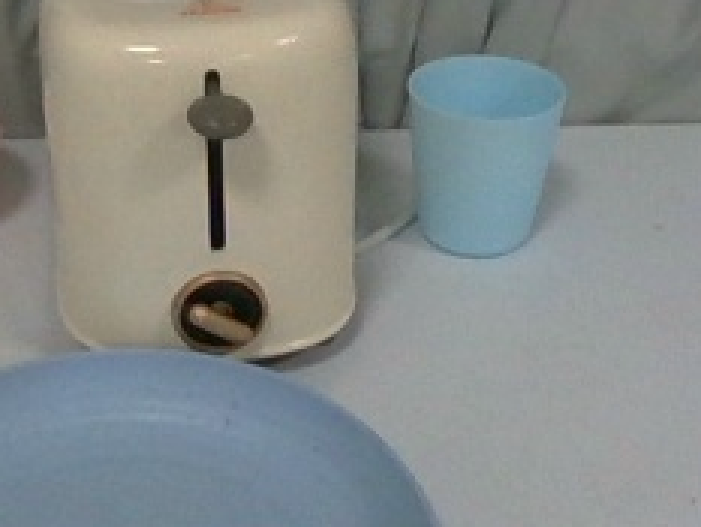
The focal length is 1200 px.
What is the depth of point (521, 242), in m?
0.618
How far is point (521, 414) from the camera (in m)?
0.509
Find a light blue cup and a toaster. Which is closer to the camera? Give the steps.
Light blue cup: pixel (464, 194), depth ≈ 59.6 cm
Toaster: pixel (203, 109), depth ≈ 44.9 cm
Compare the depths: 44.9 < 59.6
Closer: toaster
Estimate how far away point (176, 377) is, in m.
0.496
